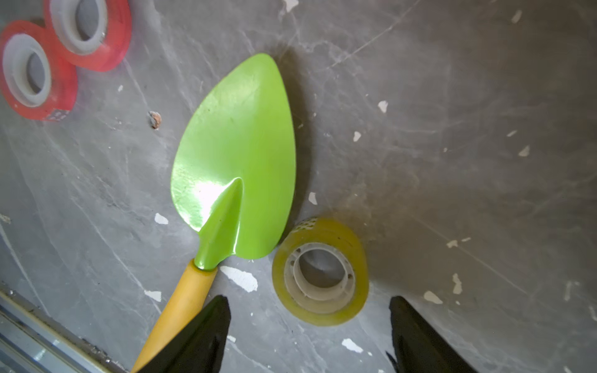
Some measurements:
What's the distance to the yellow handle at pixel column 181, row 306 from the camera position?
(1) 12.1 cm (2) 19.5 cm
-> 1
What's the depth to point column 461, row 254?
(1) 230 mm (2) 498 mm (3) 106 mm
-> 3
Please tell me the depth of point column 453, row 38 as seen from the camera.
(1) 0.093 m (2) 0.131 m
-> 1
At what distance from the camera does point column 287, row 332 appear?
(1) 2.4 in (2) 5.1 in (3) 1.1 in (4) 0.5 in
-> 2
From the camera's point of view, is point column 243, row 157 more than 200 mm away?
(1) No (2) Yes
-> 1
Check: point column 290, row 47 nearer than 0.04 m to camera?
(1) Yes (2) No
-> 2
